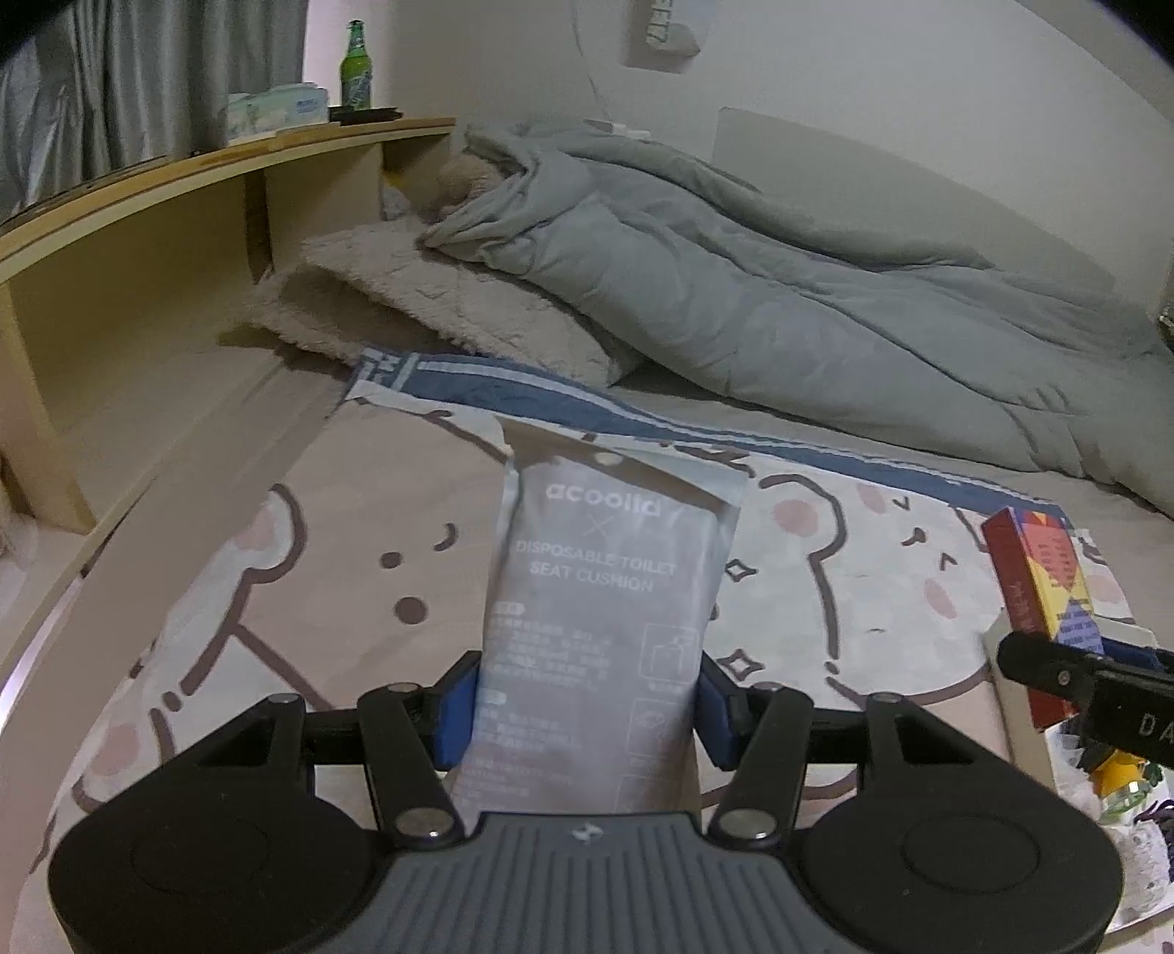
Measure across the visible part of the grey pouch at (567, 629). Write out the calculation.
Real size ≈ 5.4 cm
Edge pixels: (484, 619), (701, 646)
Apparent size = √((701 - 484)² + (646 - 619)²) = 219 px
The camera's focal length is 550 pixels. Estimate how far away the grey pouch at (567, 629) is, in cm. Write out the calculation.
Depth = focal length · real size / apparent size = 550 · 5.4 / 219 = 13.6 cm
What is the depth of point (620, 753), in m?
0.123
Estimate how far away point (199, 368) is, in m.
0.574
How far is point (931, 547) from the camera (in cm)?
49.7
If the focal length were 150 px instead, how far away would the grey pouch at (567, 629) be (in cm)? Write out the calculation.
Depth = focal length · real size / apparent size = 150 · 5.4 / 219 = 3.7 cm
